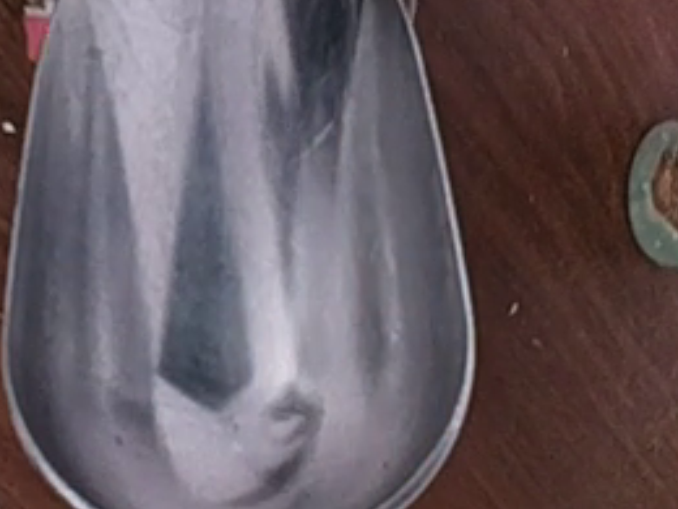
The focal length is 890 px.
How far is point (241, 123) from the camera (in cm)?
12.2
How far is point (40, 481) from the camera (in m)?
0.28
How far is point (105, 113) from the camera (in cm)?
12.3
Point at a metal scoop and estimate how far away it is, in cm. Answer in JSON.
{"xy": [235, 335], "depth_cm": 10.6}
